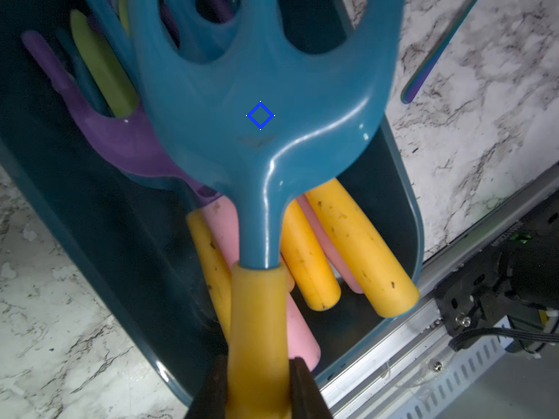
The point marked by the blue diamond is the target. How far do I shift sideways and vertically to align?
Right 0.1 inches and up 3.3 inches
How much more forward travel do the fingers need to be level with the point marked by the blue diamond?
0.3 inches
